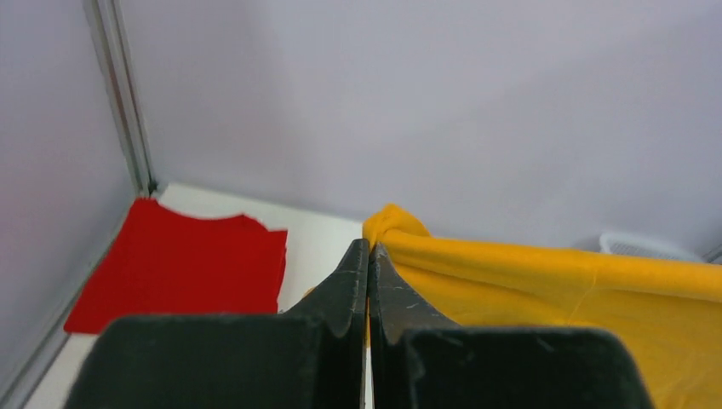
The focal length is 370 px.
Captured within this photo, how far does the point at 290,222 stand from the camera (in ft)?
2.356

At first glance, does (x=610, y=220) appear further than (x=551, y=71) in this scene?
Yes

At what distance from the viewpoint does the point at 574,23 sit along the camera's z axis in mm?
492

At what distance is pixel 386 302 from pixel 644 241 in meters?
0.918

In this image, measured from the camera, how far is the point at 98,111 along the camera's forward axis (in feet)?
1.784

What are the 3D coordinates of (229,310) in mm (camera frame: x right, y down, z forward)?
(-199, 153, 528)

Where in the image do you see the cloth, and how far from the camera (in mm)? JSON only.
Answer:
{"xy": [546, 281], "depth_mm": 200}

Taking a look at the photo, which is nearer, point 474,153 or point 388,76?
point 388,76

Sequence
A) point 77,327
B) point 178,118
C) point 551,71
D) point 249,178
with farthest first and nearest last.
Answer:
point 249,178, point 178,118, point 551,71, point 77,327

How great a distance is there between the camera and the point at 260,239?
620 millimetres

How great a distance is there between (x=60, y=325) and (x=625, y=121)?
897mm

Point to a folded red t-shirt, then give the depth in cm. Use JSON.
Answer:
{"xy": [182, 268], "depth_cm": 55.4}

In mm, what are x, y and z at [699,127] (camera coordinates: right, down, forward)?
(540, -125, 591)

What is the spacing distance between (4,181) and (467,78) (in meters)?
0.600

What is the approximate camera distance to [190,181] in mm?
729

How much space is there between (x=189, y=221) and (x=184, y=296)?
0.463 feet

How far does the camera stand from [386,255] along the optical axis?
126mm

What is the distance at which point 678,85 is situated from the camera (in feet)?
1.788

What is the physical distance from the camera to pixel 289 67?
1.828 ft
